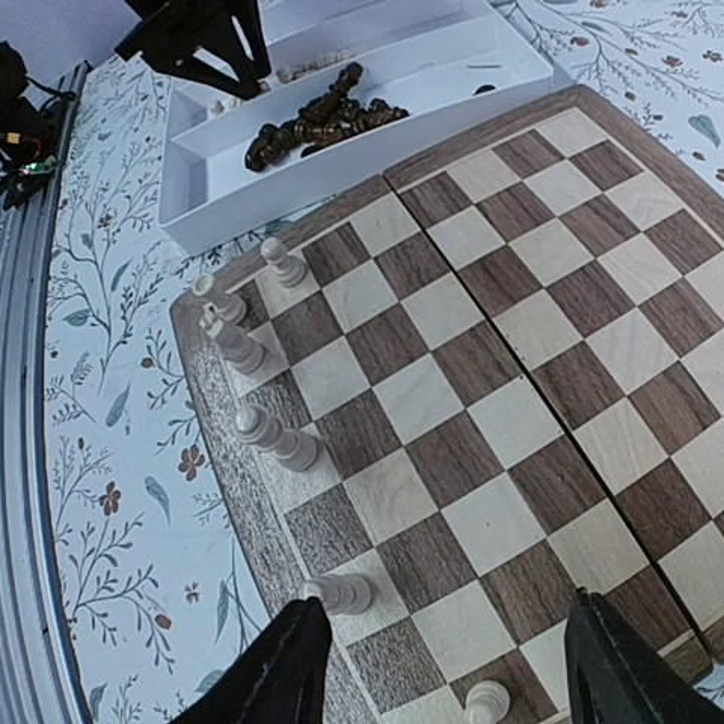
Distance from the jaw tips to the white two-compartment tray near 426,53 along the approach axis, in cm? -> 34.0 centimeters
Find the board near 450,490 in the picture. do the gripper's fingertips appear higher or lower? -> lower
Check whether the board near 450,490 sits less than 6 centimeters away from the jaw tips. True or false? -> false
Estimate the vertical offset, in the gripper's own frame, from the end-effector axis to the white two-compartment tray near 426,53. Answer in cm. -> 14.9 centimeters up
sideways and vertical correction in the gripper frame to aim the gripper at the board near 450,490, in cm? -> 0.4 centimeters right, then 4.3 centimeters down
